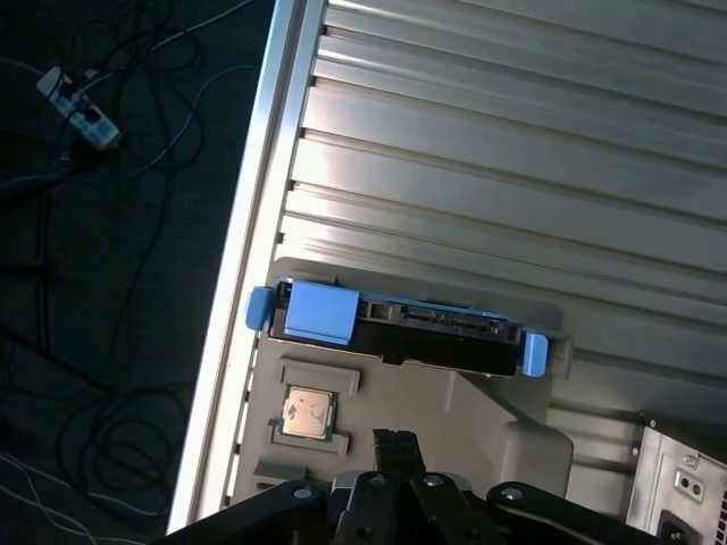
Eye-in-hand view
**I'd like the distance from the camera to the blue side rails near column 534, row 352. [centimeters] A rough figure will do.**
I'd estimate 17 cm.

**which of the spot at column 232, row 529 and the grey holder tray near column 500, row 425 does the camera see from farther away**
Probably the grey holder tray near column 500, row 425.

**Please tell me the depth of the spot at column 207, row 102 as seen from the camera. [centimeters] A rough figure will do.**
Roughly 114 cm.

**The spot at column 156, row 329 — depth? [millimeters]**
I'd say 1135 mm.

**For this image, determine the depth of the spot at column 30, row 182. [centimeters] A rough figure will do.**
Roughly 105 cm from the viewpoint.

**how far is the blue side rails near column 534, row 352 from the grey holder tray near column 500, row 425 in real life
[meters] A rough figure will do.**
My estimate is 0.06 m.

